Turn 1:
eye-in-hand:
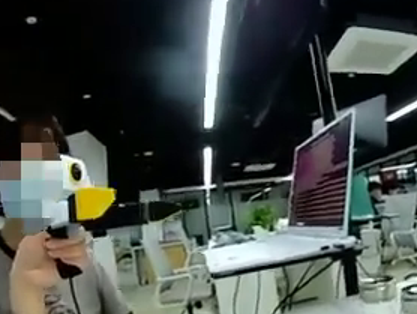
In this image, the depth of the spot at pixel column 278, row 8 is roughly 0.63 m.
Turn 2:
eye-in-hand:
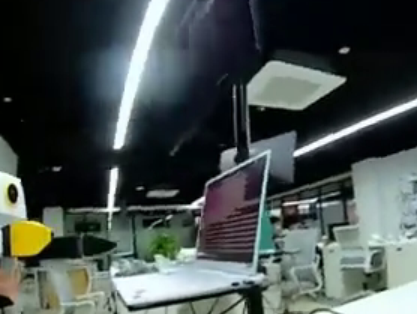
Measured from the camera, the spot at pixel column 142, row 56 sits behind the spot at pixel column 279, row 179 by 0.76 m.
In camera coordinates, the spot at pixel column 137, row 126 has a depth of 4.46 m.
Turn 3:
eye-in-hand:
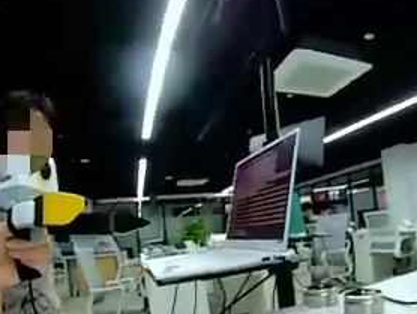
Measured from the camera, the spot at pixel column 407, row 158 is 4.72 m away.
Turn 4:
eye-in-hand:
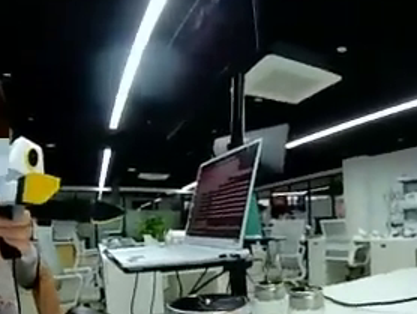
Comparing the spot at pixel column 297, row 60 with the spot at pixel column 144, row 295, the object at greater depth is the spot at pixel column 297, row 60.
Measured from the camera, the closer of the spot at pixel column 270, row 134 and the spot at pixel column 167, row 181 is the spot at pixel column 270, row 134.
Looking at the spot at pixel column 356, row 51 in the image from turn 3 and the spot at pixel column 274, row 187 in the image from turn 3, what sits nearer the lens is the spot at pixel column 274, row 187 in the image from turn 3.
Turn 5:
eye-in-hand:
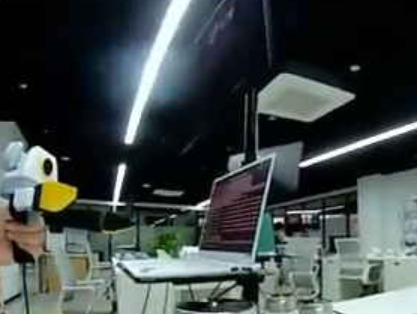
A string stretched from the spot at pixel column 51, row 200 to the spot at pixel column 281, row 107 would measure 3.46 m.
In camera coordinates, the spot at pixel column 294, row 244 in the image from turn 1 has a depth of 0.60 m.
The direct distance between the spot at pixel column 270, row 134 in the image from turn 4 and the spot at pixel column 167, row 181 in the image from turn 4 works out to 3.70 m.
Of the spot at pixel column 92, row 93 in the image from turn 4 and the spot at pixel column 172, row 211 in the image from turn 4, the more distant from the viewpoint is the spot at pixel column 172, row 211 in the image from turn 4.
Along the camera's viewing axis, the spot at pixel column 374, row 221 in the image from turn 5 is 4.71 m out.
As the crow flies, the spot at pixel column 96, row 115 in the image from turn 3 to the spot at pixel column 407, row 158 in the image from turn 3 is 5.05 m.
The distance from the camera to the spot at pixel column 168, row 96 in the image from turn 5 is 3.78 m.
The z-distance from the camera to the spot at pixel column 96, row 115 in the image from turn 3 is 4.24 m.
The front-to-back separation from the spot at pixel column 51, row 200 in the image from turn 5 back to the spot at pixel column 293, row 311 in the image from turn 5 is 0.09 m.
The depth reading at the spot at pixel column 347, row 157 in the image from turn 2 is 5.31 m.
